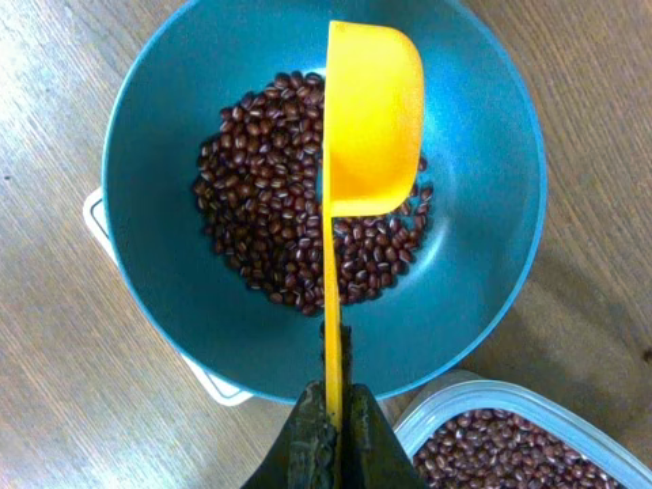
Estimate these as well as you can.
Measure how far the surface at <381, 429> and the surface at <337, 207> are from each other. The distance is about 0.078 meters.
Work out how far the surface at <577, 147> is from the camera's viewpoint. It's roughly 0.251 meters from the lens.
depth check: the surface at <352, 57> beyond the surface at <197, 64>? no
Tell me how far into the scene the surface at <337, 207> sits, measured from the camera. 0.136 meters.
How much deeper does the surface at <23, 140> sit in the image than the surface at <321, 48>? 0.073 meters farther.
